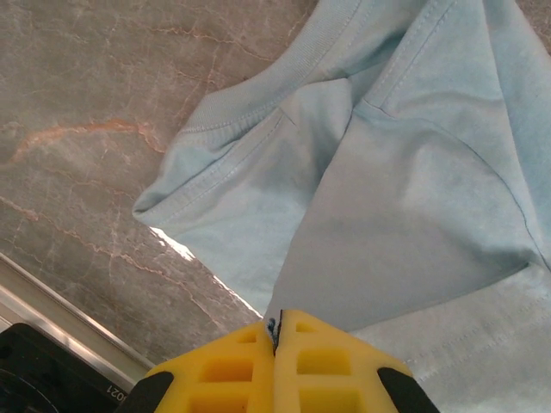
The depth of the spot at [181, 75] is 19.0cm.
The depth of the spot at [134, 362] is 22.5cm.
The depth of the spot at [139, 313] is 21.7cm.
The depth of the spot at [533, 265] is 17.6cm.
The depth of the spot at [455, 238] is 17.7cm.
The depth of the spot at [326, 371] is 7.2cm.
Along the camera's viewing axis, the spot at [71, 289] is 21.6cm out.
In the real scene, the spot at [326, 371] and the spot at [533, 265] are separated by 16.3cm, point to point.
